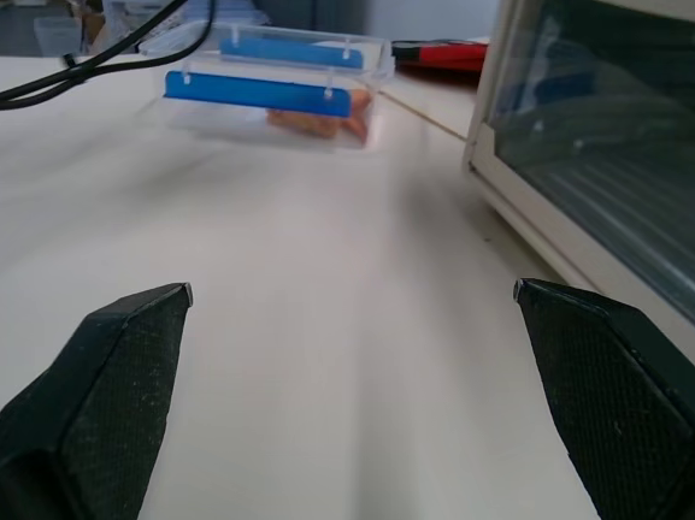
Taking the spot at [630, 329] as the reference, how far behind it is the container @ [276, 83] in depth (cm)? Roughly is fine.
30 centimetres
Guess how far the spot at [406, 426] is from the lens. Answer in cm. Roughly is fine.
18 centimetres
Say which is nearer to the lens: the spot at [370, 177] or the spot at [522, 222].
the spot at [522, 222]
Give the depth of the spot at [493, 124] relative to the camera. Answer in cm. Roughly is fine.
31 centimetres
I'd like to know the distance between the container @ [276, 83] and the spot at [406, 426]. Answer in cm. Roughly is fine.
28 centimetres
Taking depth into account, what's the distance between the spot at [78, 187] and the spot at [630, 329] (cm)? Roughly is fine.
34 centimetres
